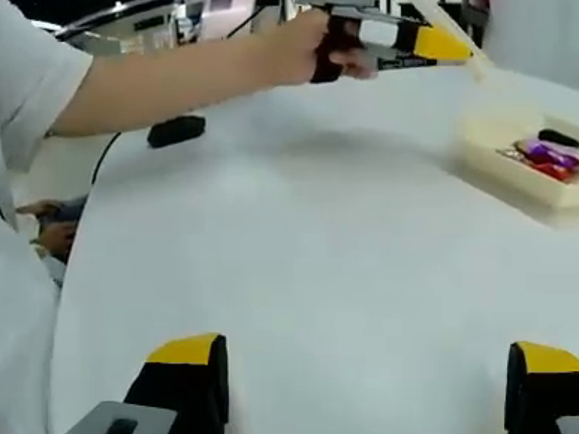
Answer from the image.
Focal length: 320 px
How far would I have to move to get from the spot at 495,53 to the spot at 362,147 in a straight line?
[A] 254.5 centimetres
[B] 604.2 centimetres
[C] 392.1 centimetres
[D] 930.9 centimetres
[A] 254.5 centimetres
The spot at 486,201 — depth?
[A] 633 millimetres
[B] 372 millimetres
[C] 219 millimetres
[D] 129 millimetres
[C] 219 millimetres
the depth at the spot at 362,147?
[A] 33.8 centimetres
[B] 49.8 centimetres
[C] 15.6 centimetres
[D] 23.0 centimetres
[A] 33.8 centimetres
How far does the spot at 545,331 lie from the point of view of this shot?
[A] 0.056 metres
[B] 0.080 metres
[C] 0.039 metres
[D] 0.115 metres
[D] 0.115 metres
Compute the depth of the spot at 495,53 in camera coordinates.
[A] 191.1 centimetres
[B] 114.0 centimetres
[A] 191.1 centimetres
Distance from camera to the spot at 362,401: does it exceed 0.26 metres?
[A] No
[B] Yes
[A] No
